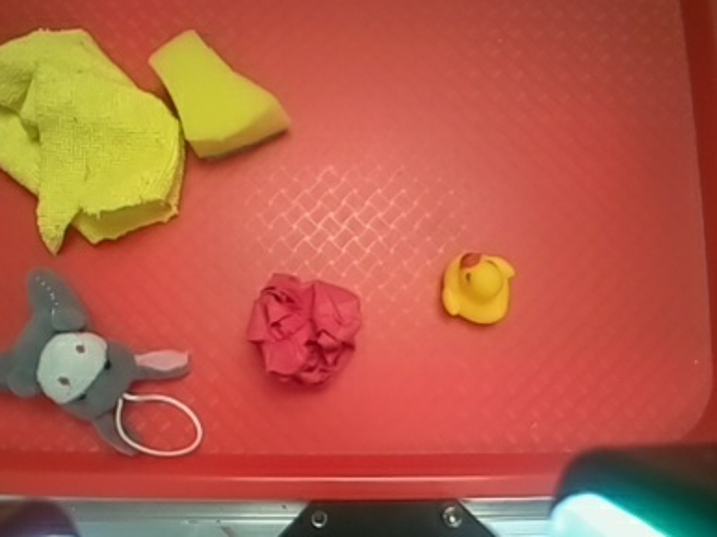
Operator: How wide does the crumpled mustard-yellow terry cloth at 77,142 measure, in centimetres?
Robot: 10.0 cm.
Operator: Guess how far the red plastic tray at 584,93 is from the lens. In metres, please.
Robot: 0.303 m.
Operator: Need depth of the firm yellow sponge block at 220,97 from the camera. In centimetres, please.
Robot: 26.8 cm.
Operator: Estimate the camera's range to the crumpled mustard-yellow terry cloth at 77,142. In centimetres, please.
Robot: 26.5 cm.
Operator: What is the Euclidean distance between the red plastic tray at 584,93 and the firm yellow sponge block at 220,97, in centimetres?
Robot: 18.1 cm.
